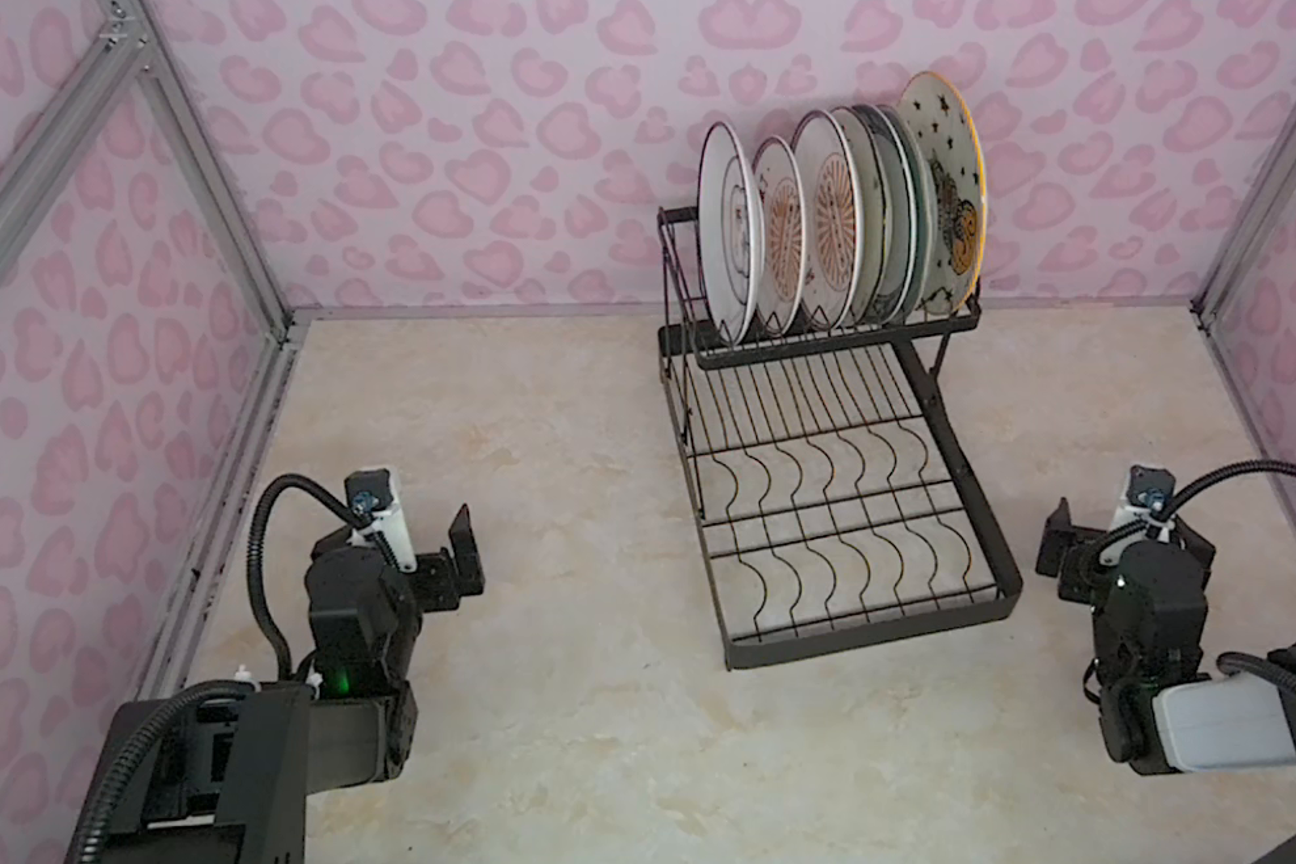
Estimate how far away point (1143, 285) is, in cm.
125.2
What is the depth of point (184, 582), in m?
1.051
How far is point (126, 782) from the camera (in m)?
0.430
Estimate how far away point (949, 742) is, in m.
0.888
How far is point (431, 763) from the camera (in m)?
0.881
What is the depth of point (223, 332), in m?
1.165
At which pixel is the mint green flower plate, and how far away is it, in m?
(903, 285), 0.841 m
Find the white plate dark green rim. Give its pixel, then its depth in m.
(899, 283), 0.841 m
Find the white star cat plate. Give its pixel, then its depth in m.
(961, 227), 0.868 m
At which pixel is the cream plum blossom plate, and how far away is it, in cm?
(868, 291), 83.7 cm
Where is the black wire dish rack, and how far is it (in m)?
(843, 498), 1.027 m
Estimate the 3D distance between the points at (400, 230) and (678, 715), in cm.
65.7
